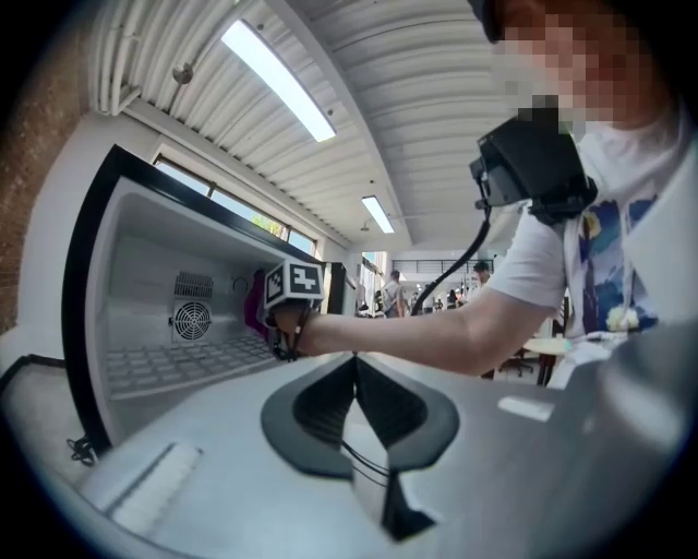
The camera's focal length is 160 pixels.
[request] Guess how far the spot at x=295, y=226 is from the lens.
[reply] 3.12 m
[request] Guess how far the spot at x=195, y=268 is from the lens.
[reply] 0.26 m
[request] Guess how far the spot at x=271, y=252 is from the lens.
[reply] 0.21 m
